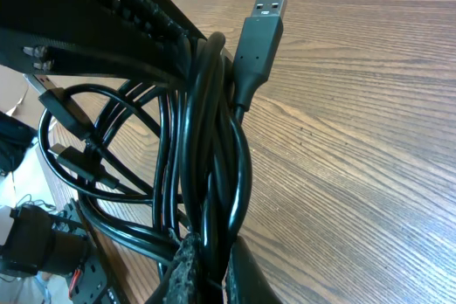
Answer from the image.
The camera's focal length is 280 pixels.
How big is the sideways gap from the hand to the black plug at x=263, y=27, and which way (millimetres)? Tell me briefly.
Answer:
15 millimeters right, roughly.
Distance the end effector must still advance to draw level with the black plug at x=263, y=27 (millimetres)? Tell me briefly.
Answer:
40 millimeters more.
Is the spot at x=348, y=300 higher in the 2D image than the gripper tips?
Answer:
No.
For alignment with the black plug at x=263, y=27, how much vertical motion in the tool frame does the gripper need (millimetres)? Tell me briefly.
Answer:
Looks like 67 millimeters up.
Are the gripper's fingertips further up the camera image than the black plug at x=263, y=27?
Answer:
No.
